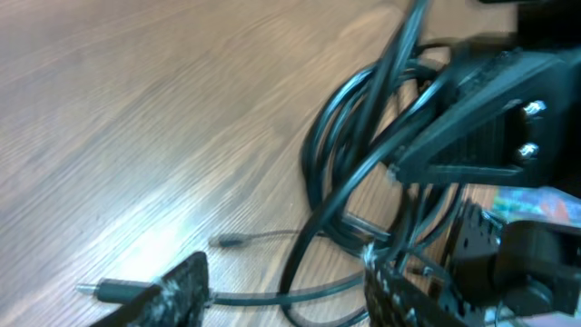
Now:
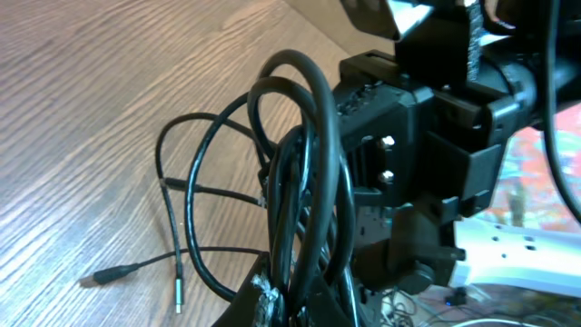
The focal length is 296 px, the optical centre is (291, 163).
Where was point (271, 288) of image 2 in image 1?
moved
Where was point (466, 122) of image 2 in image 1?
moved
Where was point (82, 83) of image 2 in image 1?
[226, 82]
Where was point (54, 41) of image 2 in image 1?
[211, 50]
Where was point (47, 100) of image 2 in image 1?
[203, 95]
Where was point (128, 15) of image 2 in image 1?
[262, 29]
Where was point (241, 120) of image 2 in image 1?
hidden
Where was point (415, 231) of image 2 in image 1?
[533, 245]
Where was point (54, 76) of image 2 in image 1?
[209, 77]
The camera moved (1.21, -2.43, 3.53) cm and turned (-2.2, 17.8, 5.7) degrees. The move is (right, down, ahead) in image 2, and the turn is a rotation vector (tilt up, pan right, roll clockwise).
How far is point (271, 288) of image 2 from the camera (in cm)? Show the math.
In image 1: it moved, so can't triangulate
Estimated depth ≈ 7.6 cm
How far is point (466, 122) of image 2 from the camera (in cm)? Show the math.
In image 1: it moved, so can't triangulate
Estimated depth ≈ 12.5 cm
